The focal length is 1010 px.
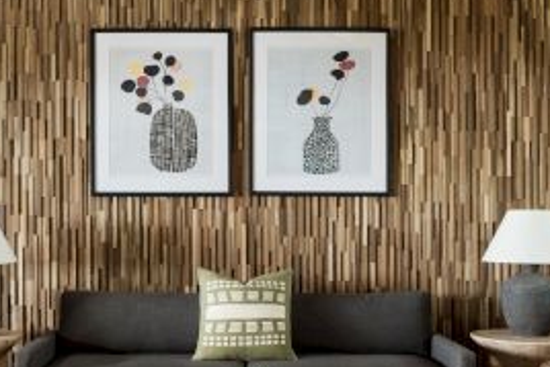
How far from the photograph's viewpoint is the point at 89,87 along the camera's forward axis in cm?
529

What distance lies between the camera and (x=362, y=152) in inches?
208

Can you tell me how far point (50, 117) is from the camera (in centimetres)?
528

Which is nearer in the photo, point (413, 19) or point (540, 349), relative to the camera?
point (540, 349)

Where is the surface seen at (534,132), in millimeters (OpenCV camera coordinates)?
(1371, -270, 5337)

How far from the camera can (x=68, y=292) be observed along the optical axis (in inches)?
200

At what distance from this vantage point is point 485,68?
535cm

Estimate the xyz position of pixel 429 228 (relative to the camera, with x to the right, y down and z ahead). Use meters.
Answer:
(0.82, 0.24, 5.31)

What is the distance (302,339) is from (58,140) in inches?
64.9

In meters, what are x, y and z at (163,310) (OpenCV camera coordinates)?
(-0.56, 0.64, 5.01)

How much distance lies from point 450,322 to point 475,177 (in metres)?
0.78

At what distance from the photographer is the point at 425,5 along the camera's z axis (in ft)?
17.6

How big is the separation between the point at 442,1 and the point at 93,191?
210 centimetres

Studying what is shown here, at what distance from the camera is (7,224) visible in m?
5.25

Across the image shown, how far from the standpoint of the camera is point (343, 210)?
209 inches

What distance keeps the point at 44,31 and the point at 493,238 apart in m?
2.56

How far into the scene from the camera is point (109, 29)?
208 inches

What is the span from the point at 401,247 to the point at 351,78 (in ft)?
3.03

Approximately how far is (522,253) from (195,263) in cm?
167
